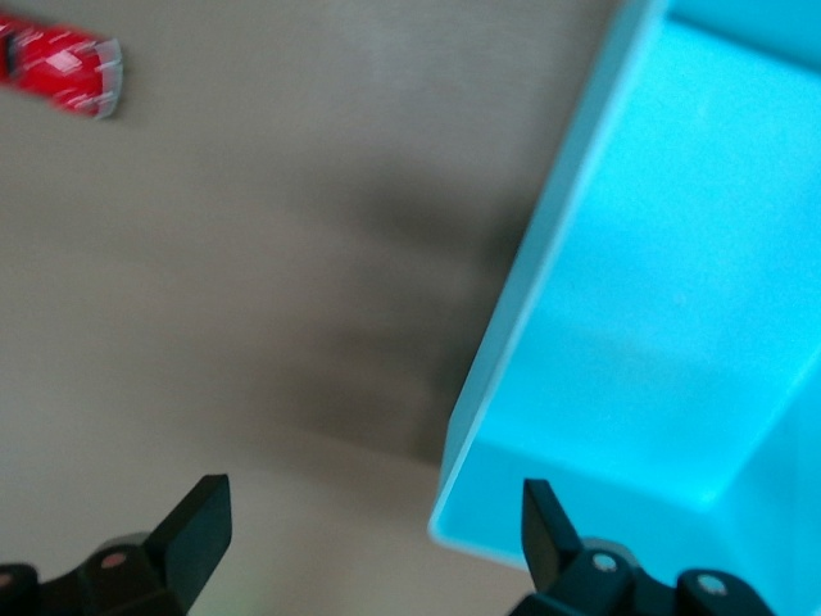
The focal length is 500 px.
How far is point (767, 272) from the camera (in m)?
0.316
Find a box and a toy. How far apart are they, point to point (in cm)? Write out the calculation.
Box: at (667, 321), depth ~ 33.2 cm
Toy: at (64, 67), depth ~ 29.0 cm
Offset across the image ~ 40.6 cm
Depth offset = 33.2 - 29.0 = 4.2 cm
Total distance = sqrt(offset across the image**2 + depth offset**2) = sqrt(40.6**2 + 4.2**2) = 40.8 cm
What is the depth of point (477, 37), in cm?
28.0
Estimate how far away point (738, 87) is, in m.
0.278
